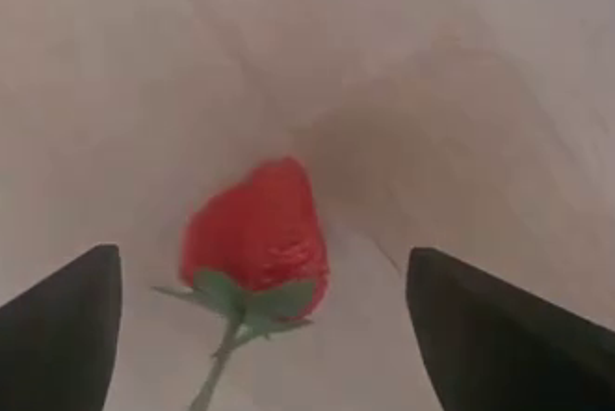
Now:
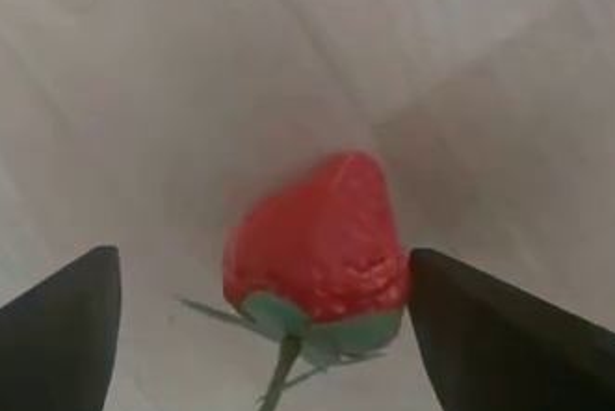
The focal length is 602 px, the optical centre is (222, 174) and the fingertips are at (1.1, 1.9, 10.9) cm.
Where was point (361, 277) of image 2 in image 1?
[280, 250]
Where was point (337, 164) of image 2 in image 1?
[270, 168]
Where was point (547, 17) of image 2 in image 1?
[429, 48]
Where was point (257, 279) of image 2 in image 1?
[205, 262]
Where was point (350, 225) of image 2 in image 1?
[278, 216]
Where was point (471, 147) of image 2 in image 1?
[375, 148]
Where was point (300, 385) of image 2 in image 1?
[244, 346]
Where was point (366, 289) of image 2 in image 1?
[285, 259]
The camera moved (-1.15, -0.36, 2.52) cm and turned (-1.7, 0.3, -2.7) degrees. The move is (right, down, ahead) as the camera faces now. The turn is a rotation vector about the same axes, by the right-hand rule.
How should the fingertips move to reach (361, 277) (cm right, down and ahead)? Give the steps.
In image 1: (280, 250)
Lens distortion: small
Corrected for the turn = (280, 250) rotated by (1.7, -0.3, 2.7) degrees = (273, 234)
Shift in x = 273 - 361 = -88 px
Pixels from centre = 273 - 222 = 51 px
Depth = (focal length × move right - pixels from centre × move ahead) / shift = (602 × (-1.15) - 51 × 2.52) / (-88) = (-692.3 - 128.52) / (-88) = -820.82 / (-88) = 9.3 cm
Right of the camera = (x - centre x) × depth / focal length = (361 - 222) × 9.3 / 602 = 2.1 cm
Down from the camera = (y - centre y) × depth / focal length = (277 - 174) × 9.3 / 602 = 1.6 cm
Offset = (right, down, depth) - fingertips = (2.1, 1.6, 9.3) - (1.1, 1.9, 10.9) = (1.0, -0.3, -1.6) cm
Would the fingertips close on that exact spot? yes
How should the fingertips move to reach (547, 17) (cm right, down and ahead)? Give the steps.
In image 1: (429, 48)
Lens distortion: small
Corrected for the turn = (429, 48) rotated by (1.7, -0.3, 2.7) degrees = (433, 39)
Shift in x = 433 - 547 = -114 px
Pixels from centre = 433 - 222 = 211 px
Depth = (focal length × move right - pixels from centre × move ahead) / shift = (602 × (-1.15) - 211 × 2.52) / (-114) = (-692.3 - 531.72) / (-114) = -1224.02 / (-114) = 10.7 cm
Right of the camera = (x - centre x) × depth / focal length = (547 - 222) × 10.7 / 602 = 5.8 cm
Down from the camera = (y - centre y) × depth / focal length = (17 - 174) × 10.7 / 602 = -2.8 cm
Offset = (right, down, depth) - fingertips = (5.8, -2.8, 10.7) - (1.1, 1.9, 10.9) = (4.7, -4.7, -0.2) cm
Would the fingertips close on that exact spot? no
